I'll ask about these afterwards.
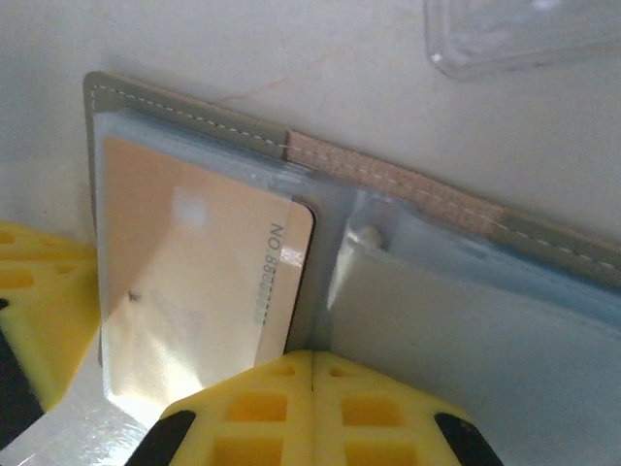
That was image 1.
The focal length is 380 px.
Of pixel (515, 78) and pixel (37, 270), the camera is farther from pixel (37, 270).
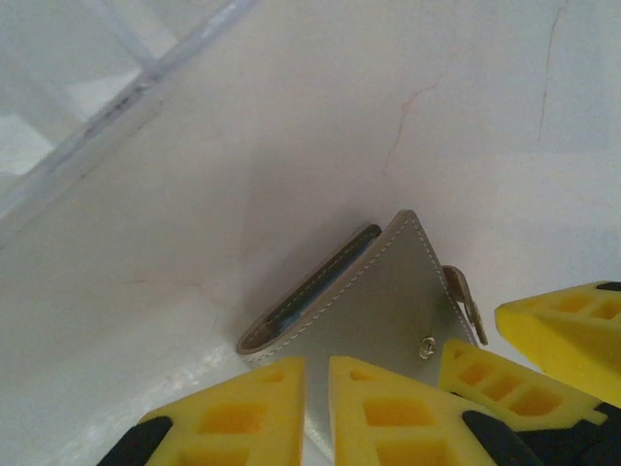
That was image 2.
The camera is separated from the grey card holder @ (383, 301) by 5 inches.
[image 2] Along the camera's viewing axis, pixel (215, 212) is 5 inches out.
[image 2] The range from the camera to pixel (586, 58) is 9 inches.
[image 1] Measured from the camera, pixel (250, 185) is 3 inches away.
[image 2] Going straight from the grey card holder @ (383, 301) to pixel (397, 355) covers 1 inch.
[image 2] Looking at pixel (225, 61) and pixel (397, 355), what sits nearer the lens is pixel (225, 61).
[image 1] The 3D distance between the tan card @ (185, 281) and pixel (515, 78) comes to 3 inches.
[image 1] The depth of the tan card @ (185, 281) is 4 inches.
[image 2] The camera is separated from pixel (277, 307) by 5 inches.
